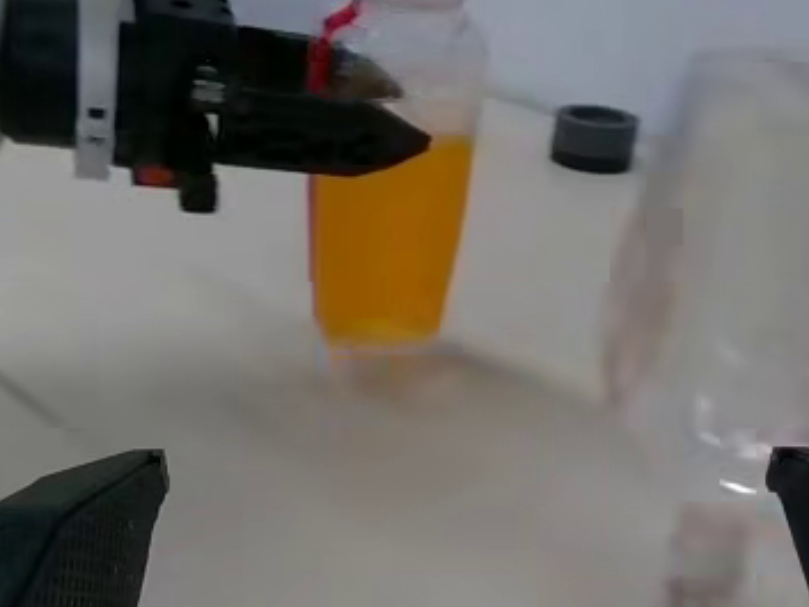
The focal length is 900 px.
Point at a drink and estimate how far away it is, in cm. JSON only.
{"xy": [376, 298], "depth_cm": 36.7}
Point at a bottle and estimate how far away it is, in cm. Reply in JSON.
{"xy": [351, 225], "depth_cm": 34.8}
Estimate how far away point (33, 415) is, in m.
0.349
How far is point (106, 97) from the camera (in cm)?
28.4
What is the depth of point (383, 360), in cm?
40.3
